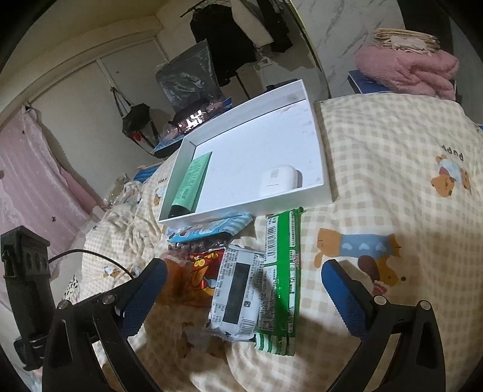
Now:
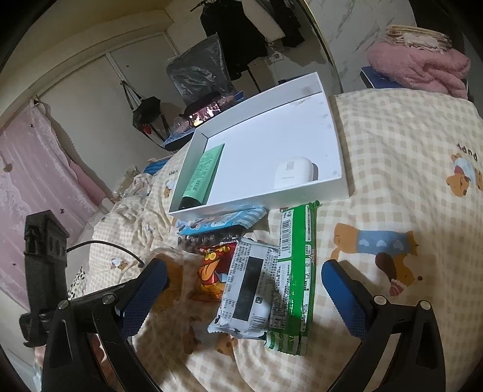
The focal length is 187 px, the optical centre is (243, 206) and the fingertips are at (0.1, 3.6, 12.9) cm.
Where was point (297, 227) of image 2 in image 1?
[282, 233]
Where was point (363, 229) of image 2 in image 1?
[346, 233]
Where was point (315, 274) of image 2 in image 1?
[300, 278]
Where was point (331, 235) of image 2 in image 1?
[315, 240]
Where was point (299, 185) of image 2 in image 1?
[283, 192]
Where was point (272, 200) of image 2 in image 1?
[257, 207]
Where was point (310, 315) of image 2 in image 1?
[296, 317]
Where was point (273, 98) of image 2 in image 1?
[260, 106]
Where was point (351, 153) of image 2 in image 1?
[334, 160]
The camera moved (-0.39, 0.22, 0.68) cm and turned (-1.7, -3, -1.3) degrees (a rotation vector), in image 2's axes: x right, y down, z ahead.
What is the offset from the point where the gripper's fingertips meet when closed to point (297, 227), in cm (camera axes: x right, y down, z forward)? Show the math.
Match in image 1: (282, 233)
Lens distortion: small
With the camera's turn undone = (282, 233) rotated by (1.7, 3, 1.3) degrees = (292, 229)
Parallax in x = 292 - 297 = -5 px, too small to triangulate
Depth ≈ 14.9 cm
Right of the camera ≈ 4.5 cm
Down from the camera ≈ 1.8 cm
Offset = (right, down, depth) - fingertips = (4.5, 1.8, 14.9) - (0.1, 3.6, 12.9) = (4.4, -1.8, 2.0) cm
Would closing now pinch that exact spot? no
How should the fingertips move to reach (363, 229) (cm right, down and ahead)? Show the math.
Match in image 1: (346, 233)
Lens distortion: too large to triangulate
Depth ≈ 11.9 cm
Right of the camera ≈ 9.1 cm
Down from the camera ≈ 1.8 cm
Offset = (right, down, depth) - fingertips = (9.1, 1.8, 11.9) - (0.1, 3.6, 12.9) = (9.0, -1.8, -1.0) cm
Would closing now pinch that exact spot? no
